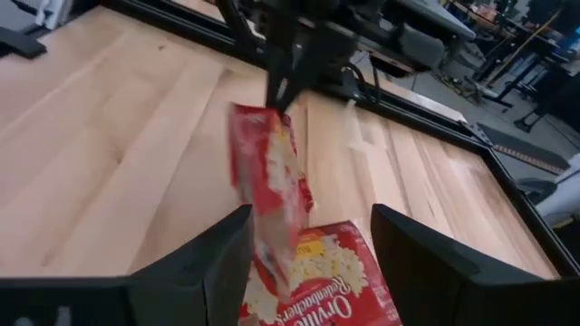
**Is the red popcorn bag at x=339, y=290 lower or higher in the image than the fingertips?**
Lower.

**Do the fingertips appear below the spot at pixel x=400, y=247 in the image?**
No.

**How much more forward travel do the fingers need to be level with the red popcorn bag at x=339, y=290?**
0.092 m.

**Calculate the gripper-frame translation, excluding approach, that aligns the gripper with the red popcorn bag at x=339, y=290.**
0.029 m to the right, then 0.123 m down.

